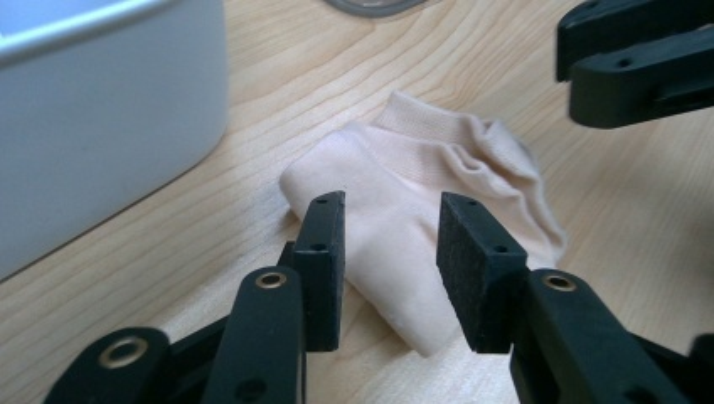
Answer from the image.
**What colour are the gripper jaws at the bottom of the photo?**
The gripper jaws are black.

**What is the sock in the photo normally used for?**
It is normally worn on the foot for warmth, comfort and protection.

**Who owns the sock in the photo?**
The photo does not show who owns the sock, so this cannot be determined.

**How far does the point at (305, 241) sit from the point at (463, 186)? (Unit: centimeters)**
11

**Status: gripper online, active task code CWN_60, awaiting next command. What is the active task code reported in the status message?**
The active task code is CWN_60.

